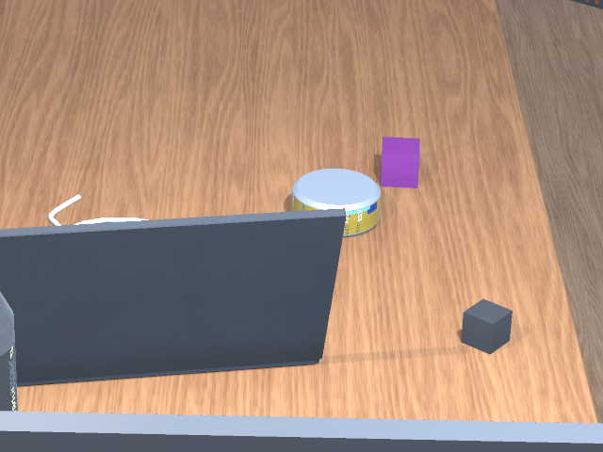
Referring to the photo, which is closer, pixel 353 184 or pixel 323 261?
pixel 323 261

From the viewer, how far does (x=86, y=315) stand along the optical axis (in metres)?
1.641

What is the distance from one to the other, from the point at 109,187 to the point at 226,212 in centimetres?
12.5

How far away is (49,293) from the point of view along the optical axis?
1.612m

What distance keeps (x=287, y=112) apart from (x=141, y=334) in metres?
0.566

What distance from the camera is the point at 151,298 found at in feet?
5.375

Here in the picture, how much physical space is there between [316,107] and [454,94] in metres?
0.159

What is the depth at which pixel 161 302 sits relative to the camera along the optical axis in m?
1.644

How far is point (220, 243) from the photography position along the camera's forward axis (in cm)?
159.9

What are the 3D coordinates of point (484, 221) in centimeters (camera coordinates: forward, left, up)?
(198.0, -17.8, 0.4)

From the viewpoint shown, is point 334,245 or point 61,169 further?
point 61,169

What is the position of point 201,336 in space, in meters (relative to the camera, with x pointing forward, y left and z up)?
(1.687, 0.083, -0.092)

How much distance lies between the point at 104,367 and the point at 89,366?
1.2 centimetres

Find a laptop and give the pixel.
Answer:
(170, 295)

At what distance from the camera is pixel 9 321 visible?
151.7cm

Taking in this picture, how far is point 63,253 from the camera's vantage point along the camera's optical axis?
157.8cm

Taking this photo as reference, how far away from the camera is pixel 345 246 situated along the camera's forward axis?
75.92 inches

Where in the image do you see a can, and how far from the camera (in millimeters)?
(340, 195), 1944 millimeters

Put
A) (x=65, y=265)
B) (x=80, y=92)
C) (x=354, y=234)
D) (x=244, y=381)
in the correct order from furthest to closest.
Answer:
(x=80, y=92) → (x=354, y=234) → (x=244, y=381) → (x=65, y=265)
